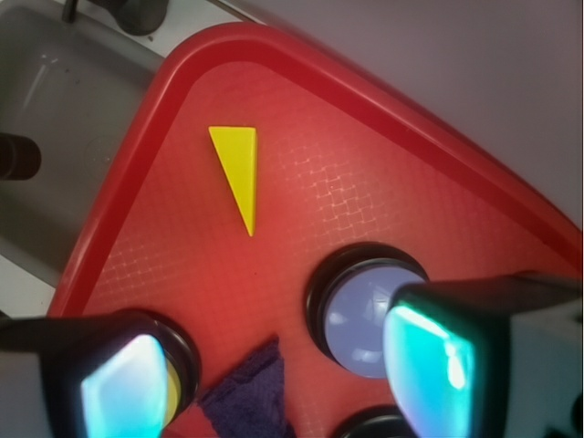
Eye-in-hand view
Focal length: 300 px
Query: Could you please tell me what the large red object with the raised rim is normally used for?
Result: Carrying or holding items
Query: How much greater is the camera distance to point [58, 251] than to the wedge located at [237, 172]?
Result: 3cm
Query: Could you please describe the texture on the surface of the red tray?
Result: The tray's surface has a fine, woven-looking crosshatch texture that catches the light in places.
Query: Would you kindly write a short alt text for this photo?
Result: A robot gripper's view of a red tray holding a yellow triangular piece, round black-rimmed objects and a dark purple cloth.
